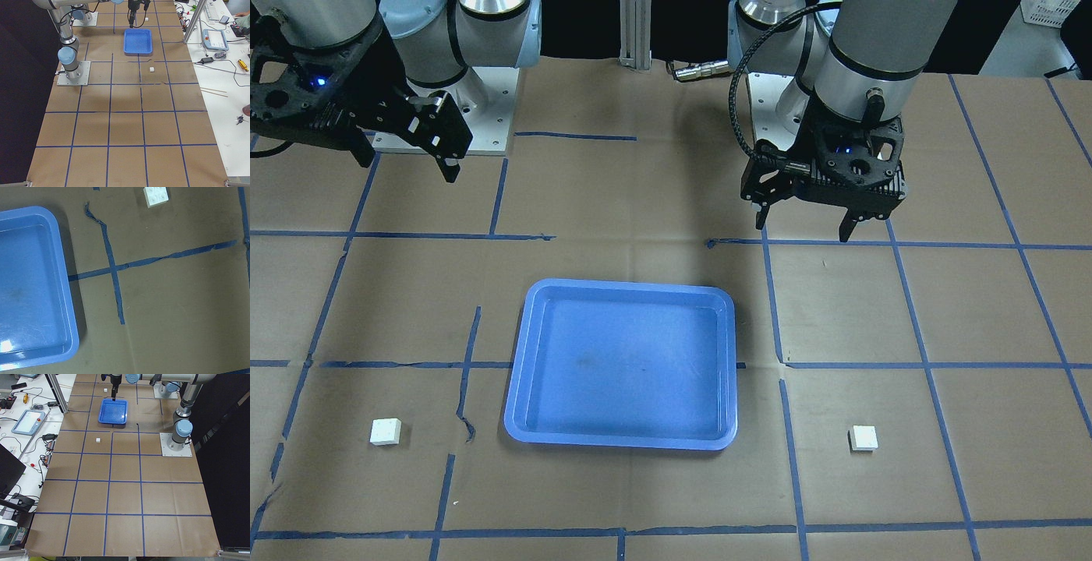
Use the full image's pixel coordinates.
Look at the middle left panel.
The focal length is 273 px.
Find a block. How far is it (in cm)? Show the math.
Location: (155, 193)
Edges: (145, 197), (166, 190)
Size in the image = √((166 − 145)² + (197 − 190)²) = 22 px
Physical size ≈ 3.6 cm
Distance = focal length × physical size ÷ size in the image = 273 × 3.6 ÷ 22 = 44.7 cm
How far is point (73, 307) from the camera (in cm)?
46.3
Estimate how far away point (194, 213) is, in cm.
46.4
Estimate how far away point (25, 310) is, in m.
0.495
